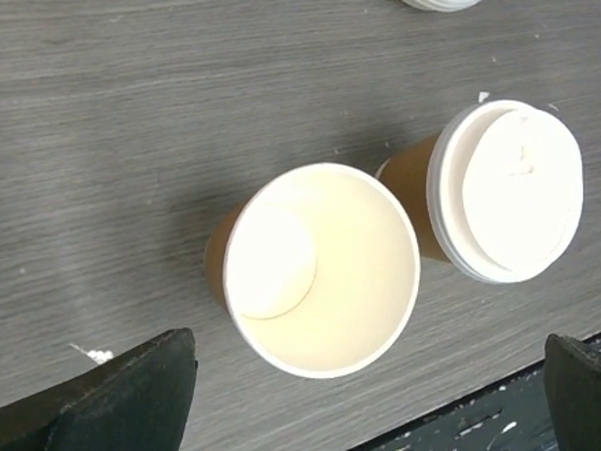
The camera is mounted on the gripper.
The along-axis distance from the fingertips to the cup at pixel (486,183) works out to 5 in.
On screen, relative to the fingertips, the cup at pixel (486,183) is higher.
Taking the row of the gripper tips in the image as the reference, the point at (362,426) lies below it.
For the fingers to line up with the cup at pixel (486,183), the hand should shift 2 in to the right.
